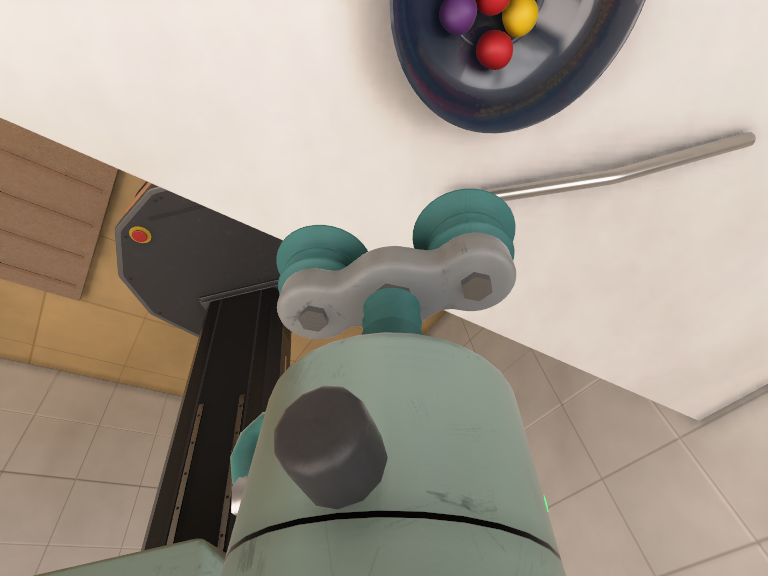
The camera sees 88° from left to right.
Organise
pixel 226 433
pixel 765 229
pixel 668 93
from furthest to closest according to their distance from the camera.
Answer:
pixel 226 433
pixel 765 229
pixel 668 93

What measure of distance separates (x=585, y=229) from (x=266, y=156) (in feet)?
1.139

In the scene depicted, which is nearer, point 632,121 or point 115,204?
point 632,121

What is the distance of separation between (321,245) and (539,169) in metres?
0.329

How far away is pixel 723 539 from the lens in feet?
2.430

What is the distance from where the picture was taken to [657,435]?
2.907ft

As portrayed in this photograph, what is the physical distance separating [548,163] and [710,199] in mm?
215

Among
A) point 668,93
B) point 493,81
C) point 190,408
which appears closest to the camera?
point 493,81

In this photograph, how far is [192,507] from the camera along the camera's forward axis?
689 millimetres

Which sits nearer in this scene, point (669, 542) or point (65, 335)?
point (669, 542)

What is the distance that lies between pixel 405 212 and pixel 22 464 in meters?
1.649

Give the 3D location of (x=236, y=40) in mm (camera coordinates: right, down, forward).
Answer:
(-106, -177, 284)

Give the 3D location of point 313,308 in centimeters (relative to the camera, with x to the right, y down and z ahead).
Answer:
(-2.0, 0.6, 11.5)

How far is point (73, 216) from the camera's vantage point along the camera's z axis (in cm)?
113.7

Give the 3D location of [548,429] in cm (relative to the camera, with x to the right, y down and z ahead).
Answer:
(45.8, 39.4, 110.5)

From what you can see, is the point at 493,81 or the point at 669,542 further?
the point at 669,542

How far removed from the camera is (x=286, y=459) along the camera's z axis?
0.144ft

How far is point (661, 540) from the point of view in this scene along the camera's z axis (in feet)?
2.675

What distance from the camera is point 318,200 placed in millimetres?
376

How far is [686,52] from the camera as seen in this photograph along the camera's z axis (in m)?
0.335

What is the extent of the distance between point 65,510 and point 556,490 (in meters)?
1.516

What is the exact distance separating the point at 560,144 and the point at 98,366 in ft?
6.007

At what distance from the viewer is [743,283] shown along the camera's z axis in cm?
55.2
